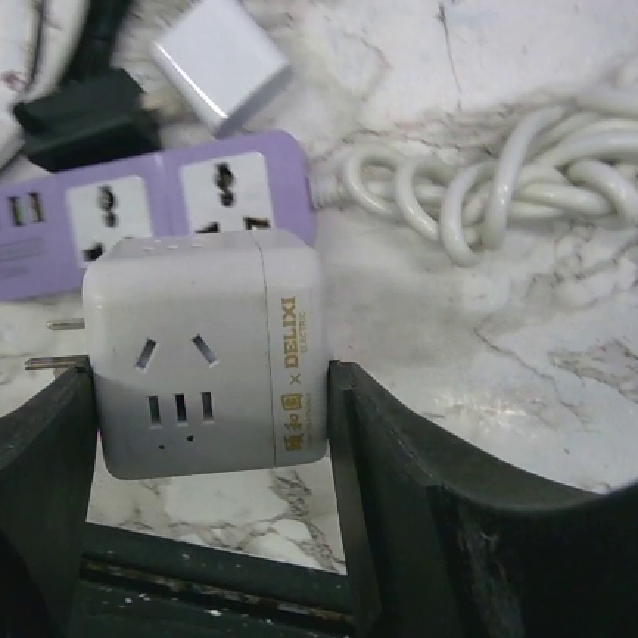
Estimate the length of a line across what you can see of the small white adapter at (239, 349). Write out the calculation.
True span ≈ 5.4 cm
Opposite edges: (92, 362), (324, 342)
Apparent span = sqrt((324 - 92)^2 + (362 - 342)^2) = 233 px
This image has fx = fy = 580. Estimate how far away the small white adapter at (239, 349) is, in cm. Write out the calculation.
Depth = focal length * true span / apparent span = 580 * 5.4 / 233 = 13.4 cm
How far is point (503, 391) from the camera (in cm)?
24.6
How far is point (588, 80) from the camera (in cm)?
22.8
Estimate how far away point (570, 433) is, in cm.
24.3
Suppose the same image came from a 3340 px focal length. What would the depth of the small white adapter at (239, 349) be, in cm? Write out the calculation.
Depth = focal length * true span / apparent span = 3340 * 5.4 / 233 = 77.4 cm
